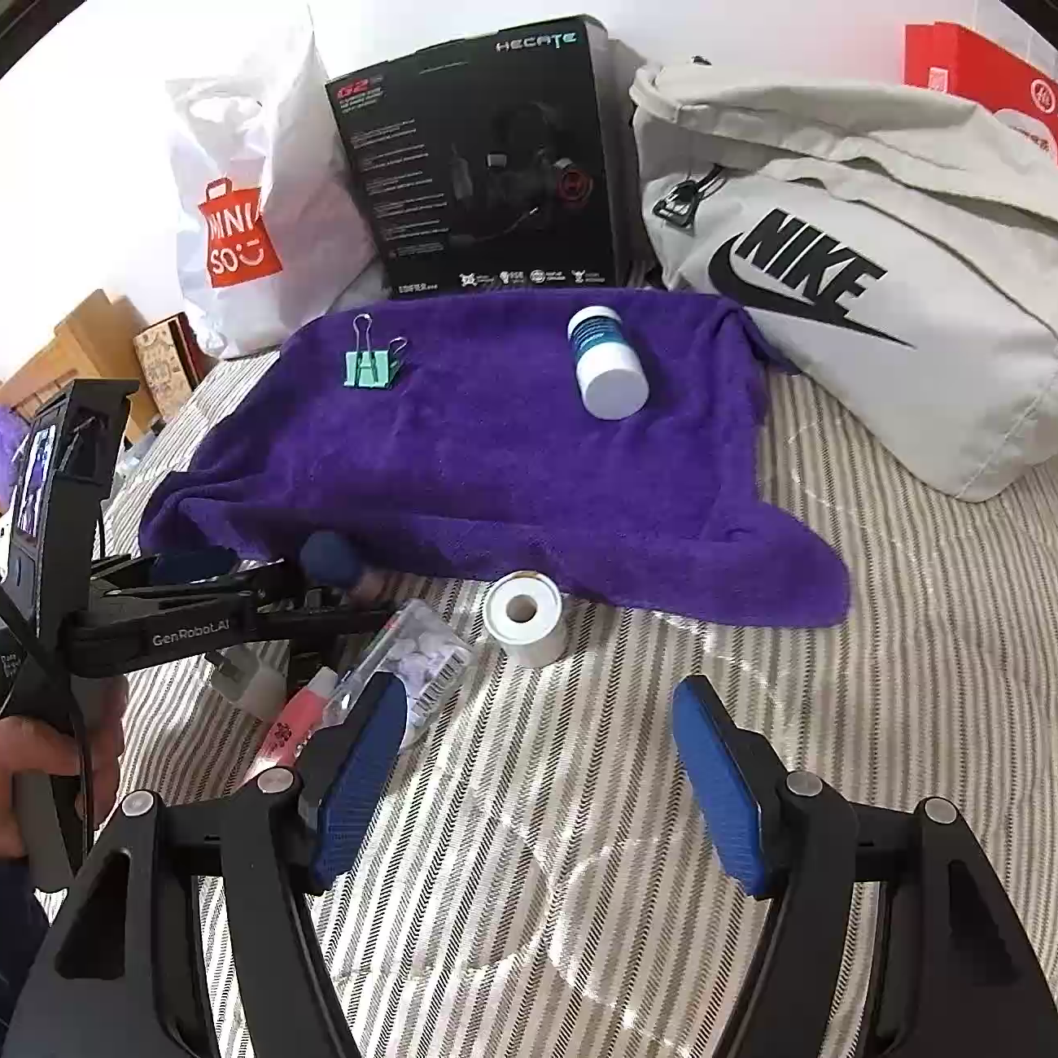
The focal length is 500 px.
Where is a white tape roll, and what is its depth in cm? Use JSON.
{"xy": [522, 608], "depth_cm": 19.1}
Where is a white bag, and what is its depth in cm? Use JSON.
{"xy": [920, 259], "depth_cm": 15.4}
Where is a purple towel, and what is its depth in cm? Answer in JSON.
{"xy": [478, 468], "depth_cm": 26.5}
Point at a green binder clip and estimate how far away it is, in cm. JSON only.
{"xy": [369, 369], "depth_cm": 32.5}
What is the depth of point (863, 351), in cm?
20.6
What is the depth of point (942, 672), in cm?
16.2
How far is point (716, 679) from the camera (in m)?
0.185
